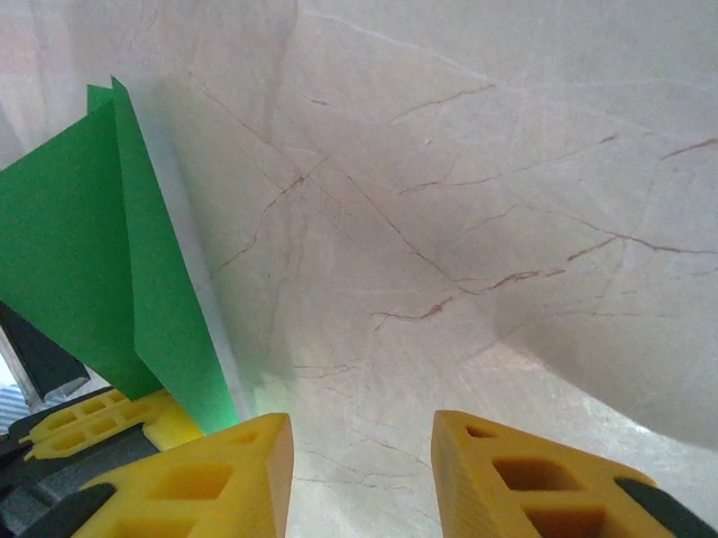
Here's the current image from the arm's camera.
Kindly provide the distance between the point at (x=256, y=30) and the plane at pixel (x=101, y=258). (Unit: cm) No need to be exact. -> approx 11 centimeters
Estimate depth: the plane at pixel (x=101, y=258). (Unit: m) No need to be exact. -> I'd estimate 0.17 meters.
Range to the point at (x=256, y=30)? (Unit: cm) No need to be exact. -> Maybe 12 centimeters.
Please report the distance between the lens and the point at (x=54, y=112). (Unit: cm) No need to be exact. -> About 24 centimeters from the camera.
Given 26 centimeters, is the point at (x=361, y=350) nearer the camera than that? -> yes
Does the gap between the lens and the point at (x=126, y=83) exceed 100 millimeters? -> yes
